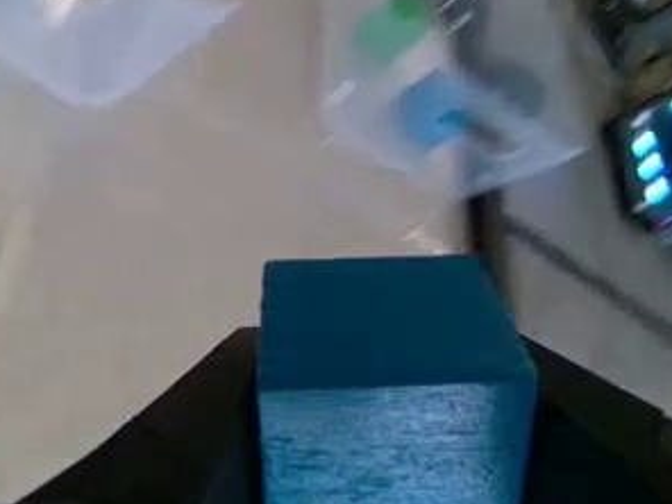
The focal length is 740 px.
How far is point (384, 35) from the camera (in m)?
0.40
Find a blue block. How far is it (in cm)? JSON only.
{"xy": [396, 371], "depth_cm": 8.2}
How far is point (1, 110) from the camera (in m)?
0.28
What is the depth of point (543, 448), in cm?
8.1
